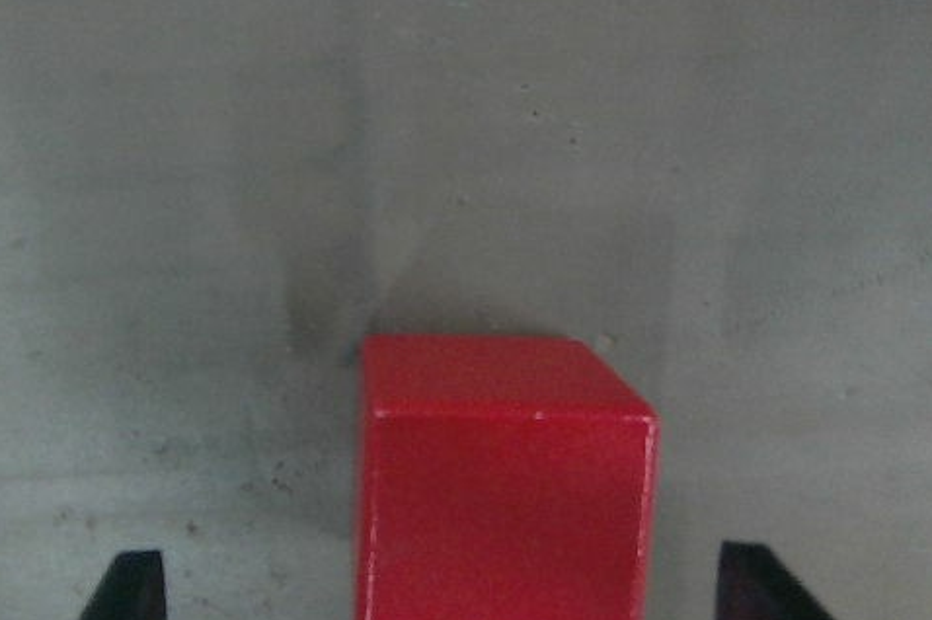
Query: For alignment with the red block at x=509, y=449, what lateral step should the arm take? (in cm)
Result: right: 1.1 centimeters
